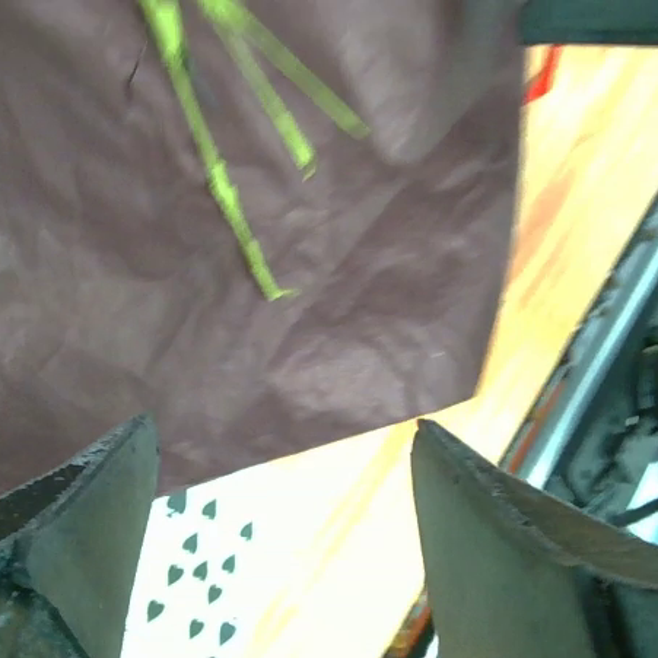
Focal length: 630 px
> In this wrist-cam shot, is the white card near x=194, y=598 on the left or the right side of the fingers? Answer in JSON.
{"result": "left"}
